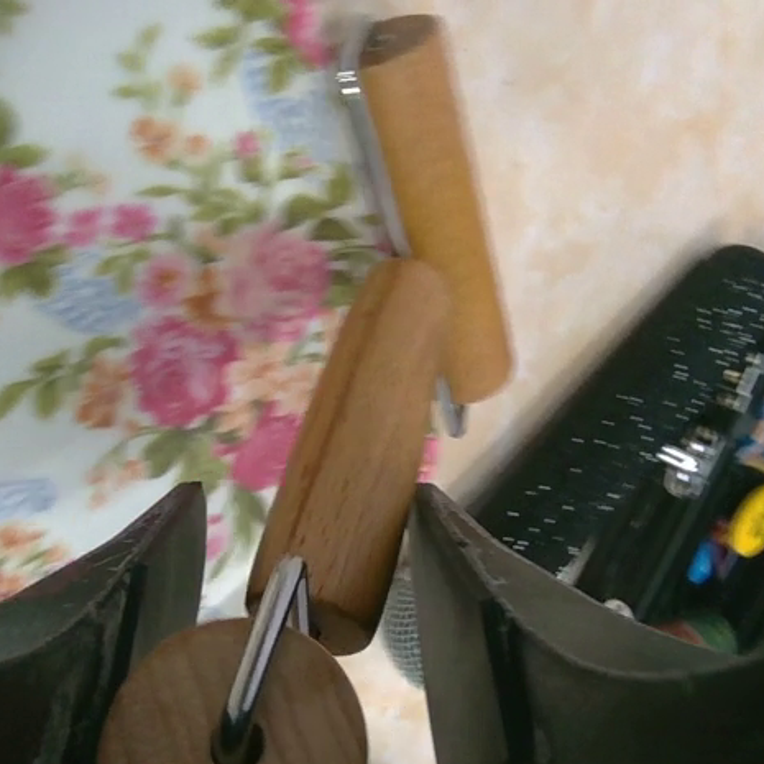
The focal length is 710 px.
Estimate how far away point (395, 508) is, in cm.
13.3
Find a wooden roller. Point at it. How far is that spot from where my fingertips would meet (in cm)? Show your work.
Where the fingertips would meet: at (306, 497), depth ≈ 14.9 cm
Wooden roller: at (405, 58), depth ≈ 15.5 cm
Forward = object depth - fingertip depth = 15.5 - 14.9 = 0.6 cm
Right of the fingertips ≈ 2.1 cm
Down from the fingertips ≈ -9.5 cm
Straight-line distance = √(forward² + right² + down²) = √(0.6² + 2.1² + (-9.5)²) = 9.7 cm
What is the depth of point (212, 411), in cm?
18.4
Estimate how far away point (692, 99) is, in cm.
27.1
